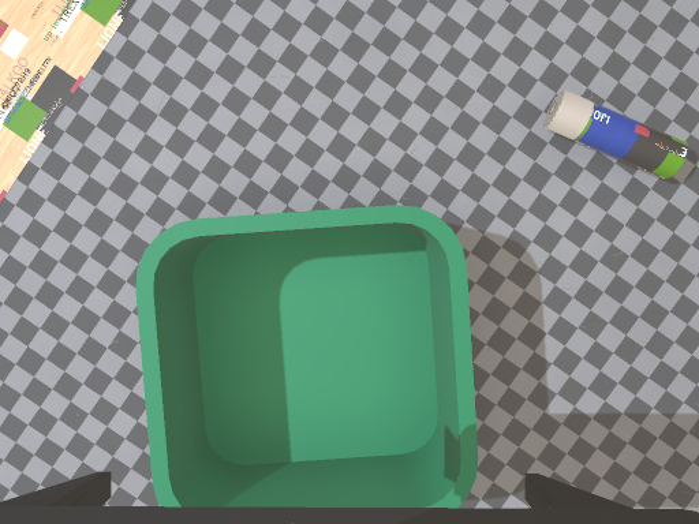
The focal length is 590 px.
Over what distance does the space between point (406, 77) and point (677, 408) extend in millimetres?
236

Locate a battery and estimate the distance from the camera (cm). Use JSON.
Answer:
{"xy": [616, 134], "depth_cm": 29.9}

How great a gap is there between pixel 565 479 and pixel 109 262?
279 millimetres

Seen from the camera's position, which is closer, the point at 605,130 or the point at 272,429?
the point at 605,130

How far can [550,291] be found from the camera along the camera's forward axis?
32.3 centimetres

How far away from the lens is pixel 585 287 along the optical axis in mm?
323

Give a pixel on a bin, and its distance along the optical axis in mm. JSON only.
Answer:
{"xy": [309, 360], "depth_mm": 321}

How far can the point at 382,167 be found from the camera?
1.049ft

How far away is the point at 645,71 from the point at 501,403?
0.20 metres

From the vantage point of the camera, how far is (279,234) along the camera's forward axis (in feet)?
1.04

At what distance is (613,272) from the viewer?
323 mm

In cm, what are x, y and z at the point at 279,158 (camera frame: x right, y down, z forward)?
(-3.8, -5.6, 31.9)

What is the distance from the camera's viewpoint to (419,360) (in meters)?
0.32

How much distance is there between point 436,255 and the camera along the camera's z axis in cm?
28.4

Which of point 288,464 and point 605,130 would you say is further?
point 288,464

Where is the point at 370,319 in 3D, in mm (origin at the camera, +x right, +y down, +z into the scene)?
(12, 32, 320)

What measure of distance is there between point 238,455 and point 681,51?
0.33 metres

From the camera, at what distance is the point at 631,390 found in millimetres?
326
